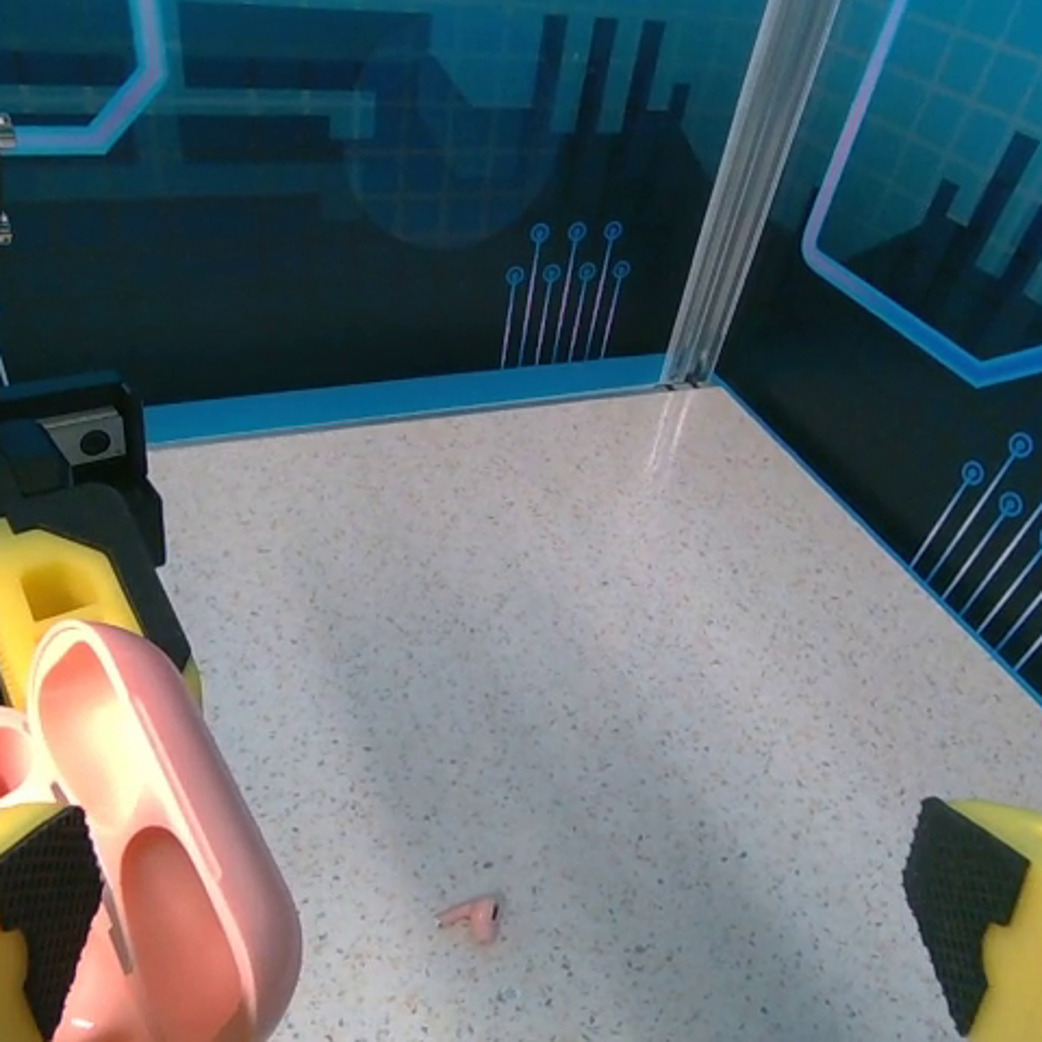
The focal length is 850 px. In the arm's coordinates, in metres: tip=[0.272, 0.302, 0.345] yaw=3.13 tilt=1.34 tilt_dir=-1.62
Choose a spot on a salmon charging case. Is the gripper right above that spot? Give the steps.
Salmon charging case: at (192, 954)
Where the gripper would land: below the image
Gap right in the image ≈ -0.034 m
Gap up in the image ≈ -0.005 m (measured in the arm's xy plane; from this camera angle, the point appears above the landing spot)
Image right, in the arm's axes = (cos(yaw), sin(yaw)) = (cos(3.13), sin(3.13)) = (-1.000, 0.012)
Image up, in the arm's axes = (-sin(yaw), cos(yaw)) = (-0.012, -1.000)
Move = gap right × image right + gap up × image up = -0.034 × (-1.000, 0.012) + (-0.005) × (-0.012, -1.000) = (0.034, 0.005) m
Target = tip + move = (0.272, 0.302) + (0.034, 0.005) = (0.306, 0.307) m
Length of the move = √(0.034² + 0.005²) = 0.034 m
Lined up (within 0.02 m)? 0.034 ≥ 0.02, so no
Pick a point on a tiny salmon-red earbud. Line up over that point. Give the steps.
Tiny salmon-red earbud: at (480, 910)
Where the gripper would land: below the image
Gap right in the image ≈ 0.039 m
Gap up in the image ≈ 0.147 m
Image right, in the arm's axes = (cos(yaw), sin(yaw)) = (cos(3.13), sin(3.13)) = (-1.000, 0.012)
Image up, in the arm's axes = (-sin(yaw), cos(yaw)) = (-0.012, -1.000)
Move = gap right × image right + gap up × image up = 0.039 × (-1.000, 0.012) + 0.147 × (-0.012, -1.000) = (-0.041, -0.147) m
Target = tip + move = (0.272, 0.302) + (-0.041, -0.147) = (0.231, 0.155) m
Length of the move = √((-0.041)² + (-0.147)²) = 0.153 m
Already lined up (within 0.02 m)? 0.153 ≥ 0.02, so no
